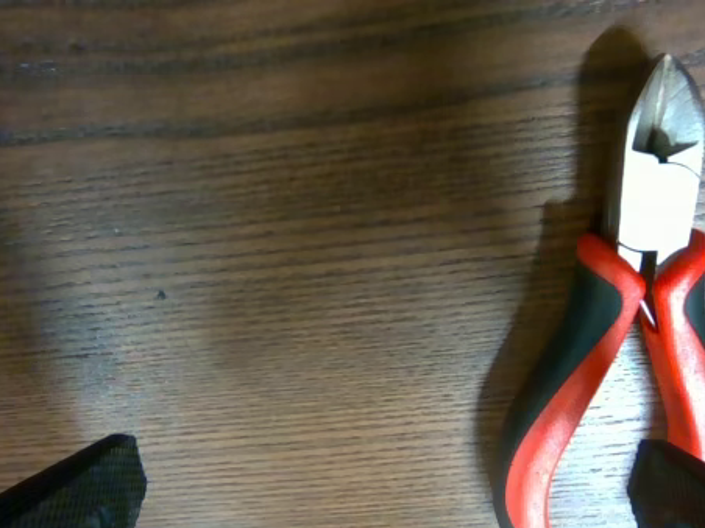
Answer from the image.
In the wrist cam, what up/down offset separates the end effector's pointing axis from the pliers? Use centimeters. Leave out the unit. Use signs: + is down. -3.7
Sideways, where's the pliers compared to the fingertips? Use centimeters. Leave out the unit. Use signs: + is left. -4.5
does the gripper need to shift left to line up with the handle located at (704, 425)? No
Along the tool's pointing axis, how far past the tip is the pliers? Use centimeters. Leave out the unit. 0.9
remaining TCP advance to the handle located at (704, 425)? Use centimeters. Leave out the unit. 0.8
